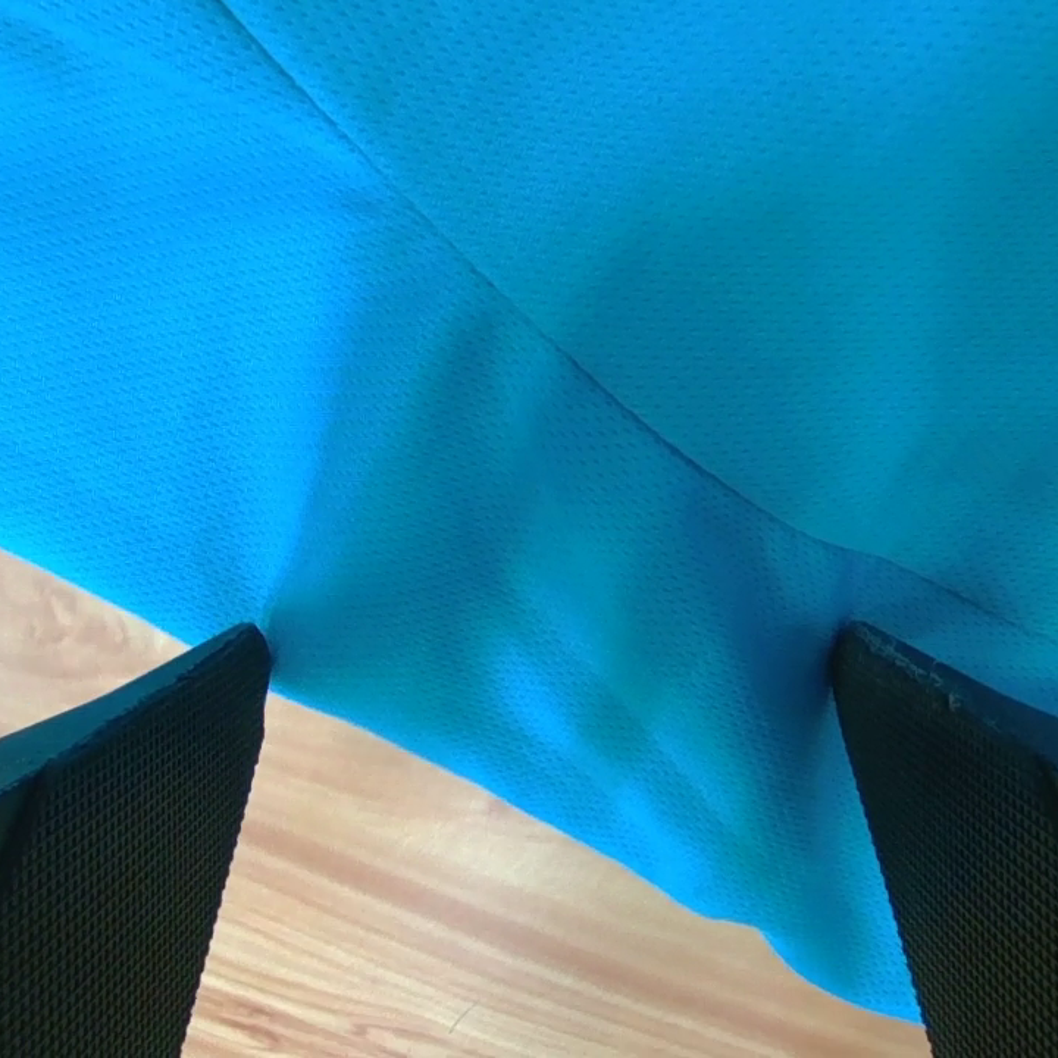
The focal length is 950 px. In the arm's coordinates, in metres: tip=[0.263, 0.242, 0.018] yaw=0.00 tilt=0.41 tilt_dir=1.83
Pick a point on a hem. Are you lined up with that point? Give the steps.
Hem: at (560, 638)
Going straight down, the gripper lands at: (555, 635)
Gap right in the picture ~ 0.001 m
Gap up in the picture ~ 0.001 m
Picture right, in the arm's axes = (cos(yaw), sin(yaw)) = (cos(0.00), sin(0.00)) = (1.000, 0.000)
Picture up, in the arm's axes = (-sin(yaw), cos(yaw)) = (0.000, 1.000)
Move = gap right * picture right + gap up * picture up = 0.001 * (1.000, 0.000) + 0.001 * (0.000, 1.000) = (0.001, 0.001) m
Goal = tip + move = (0.263, 0.242) + (0.001, 0.001) = (0.264, 0.243) m
Distance to move = sqrt(0.001**2 + 0.001**2) = 0.001 m
Lined up (within 0.02 m)? 0.001 < 0.02, so yes
